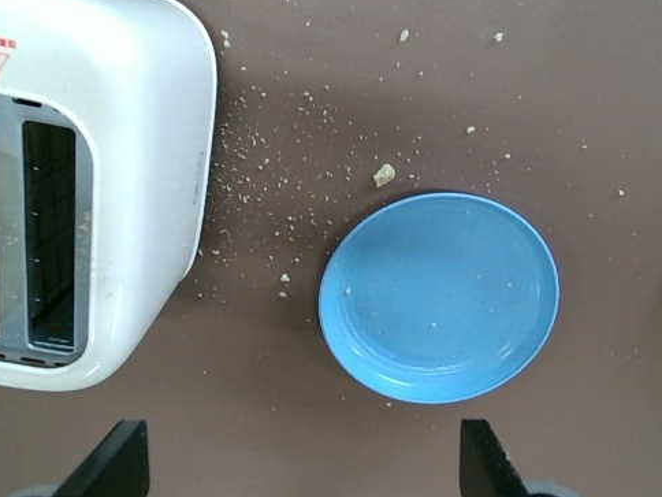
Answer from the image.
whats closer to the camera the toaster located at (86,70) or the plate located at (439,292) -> the toaster
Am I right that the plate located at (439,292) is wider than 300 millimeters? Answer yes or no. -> no
